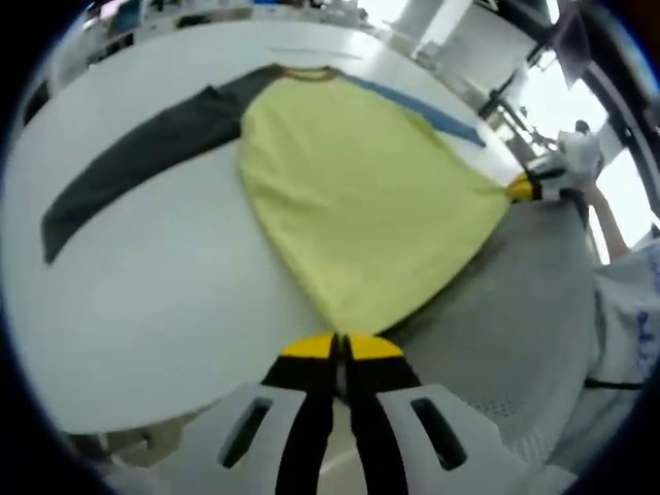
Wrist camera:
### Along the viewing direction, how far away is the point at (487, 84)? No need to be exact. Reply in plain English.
From the lens, the point at (487, 84) is about 110 in away.

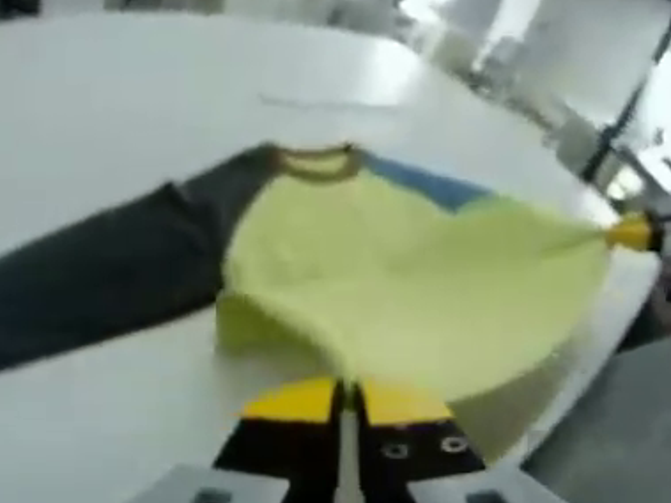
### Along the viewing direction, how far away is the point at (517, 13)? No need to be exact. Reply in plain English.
From the lens, the point at (517, 13) is about 139 in away.

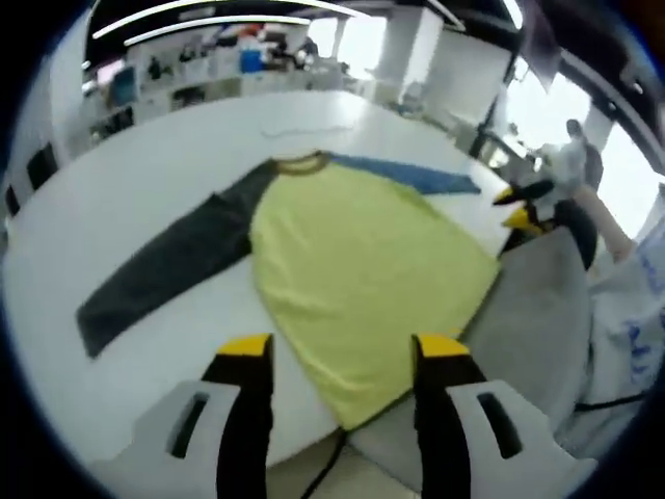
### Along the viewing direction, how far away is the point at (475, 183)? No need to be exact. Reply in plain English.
From the lens, the point at (475, 183) is about 23 in away.

